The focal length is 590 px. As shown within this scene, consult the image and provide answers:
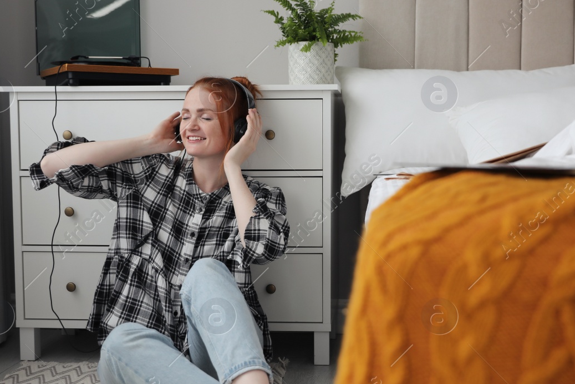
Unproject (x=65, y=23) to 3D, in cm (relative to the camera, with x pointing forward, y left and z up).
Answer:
(220, 79, 60)

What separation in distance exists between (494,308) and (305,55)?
1450 millimetres

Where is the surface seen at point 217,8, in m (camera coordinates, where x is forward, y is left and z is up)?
(2.19, 0.25, 0.66)

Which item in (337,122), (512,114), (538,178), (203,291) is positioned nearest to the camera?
(538,178)

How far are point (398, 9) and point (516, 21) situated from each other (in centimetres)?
40

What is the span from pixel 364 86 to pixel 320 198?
402 millimetres

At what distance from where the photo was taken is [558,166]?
26.9 inches

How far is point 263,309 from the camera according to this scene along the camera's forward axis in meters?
1.64

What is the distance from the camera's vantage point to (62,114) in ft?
5.75

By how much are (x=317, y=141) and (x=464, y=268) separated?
1249mm

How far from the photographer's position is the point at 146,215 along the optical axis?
154 centimetres

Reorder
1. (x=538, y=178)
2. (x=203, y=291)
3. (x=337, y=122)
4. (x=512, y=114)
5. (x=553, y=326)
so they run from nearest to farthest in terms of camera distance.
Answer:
(x=553, y=326), (x=538, y=178), (x=203, y=291), (x=512, y=114), (x=337, y=122)

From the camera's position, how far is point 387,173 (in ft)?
4.34

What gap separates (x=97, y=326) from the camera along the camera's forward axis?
152 centimetres

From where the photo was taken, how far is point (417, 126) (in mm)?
1780

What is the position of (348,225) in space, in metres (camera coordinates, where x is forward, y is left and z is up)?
(2.10, -0.22, -0.12)

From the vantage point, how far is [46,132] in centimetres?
176

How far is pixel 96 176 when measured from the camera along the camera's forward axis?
154 centimetres

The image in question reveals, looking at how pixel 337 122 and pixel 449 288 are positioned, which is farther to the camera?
pixel 337 122

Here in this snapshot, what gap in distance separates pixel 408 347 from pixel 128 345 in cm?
88

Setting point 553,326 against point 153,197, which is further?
point 153,197

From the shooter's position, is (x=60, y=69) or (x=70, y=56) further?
(x=70, y=56)

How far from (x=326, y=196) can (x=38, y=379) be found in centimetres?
91
